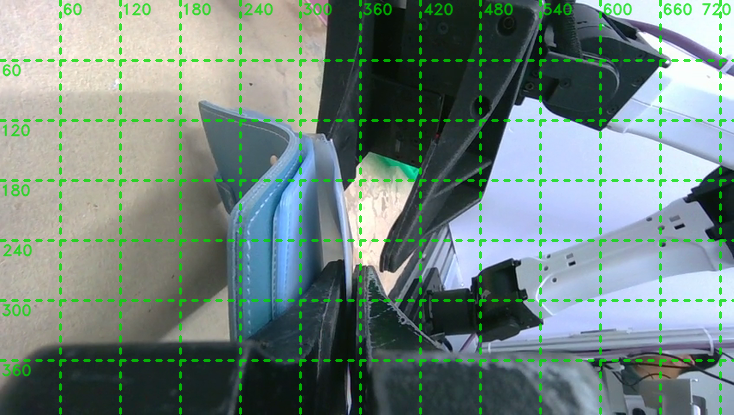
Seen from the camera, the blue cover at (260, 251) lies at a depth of 0.10 metres.
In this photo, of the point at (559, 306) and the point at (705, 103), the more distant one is the point at (559, 306).
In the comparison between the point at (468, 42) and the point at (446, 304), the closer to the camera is the point at (468, 42).
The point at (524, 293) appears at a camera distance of 0.45 metres.
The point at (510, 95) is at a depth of 0.17 metres.
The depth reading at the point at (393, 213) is 0.52 metres.
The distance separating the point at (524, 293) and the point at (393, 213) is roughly 0.19 metres.
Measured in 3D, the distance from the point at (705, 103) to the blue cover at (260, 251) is 0.31 metres.
